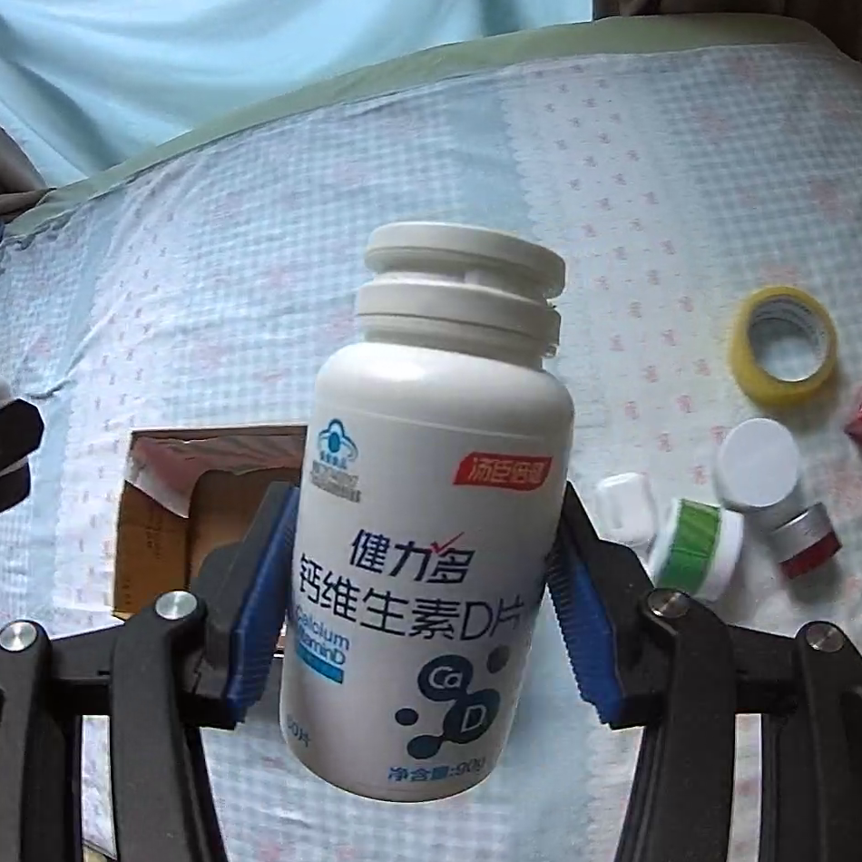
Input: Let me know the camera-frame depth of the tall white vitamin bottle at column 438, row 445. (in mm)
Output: 80 millimetres
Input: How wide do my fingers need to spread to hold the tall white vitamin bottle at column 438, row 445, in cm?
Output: 4.4 centimetres
